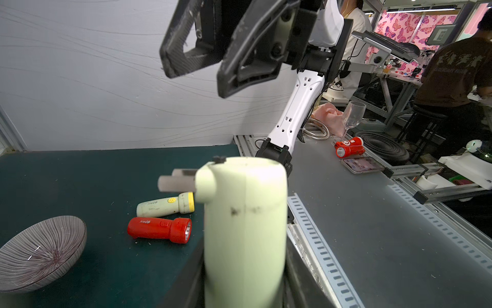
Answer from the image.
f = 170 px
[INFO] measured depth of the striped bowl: 0.30m
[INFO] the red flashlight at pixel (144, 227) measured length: 0.13m
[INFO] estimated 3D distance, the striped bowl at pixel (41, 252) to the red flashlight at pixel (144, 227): 0.16m
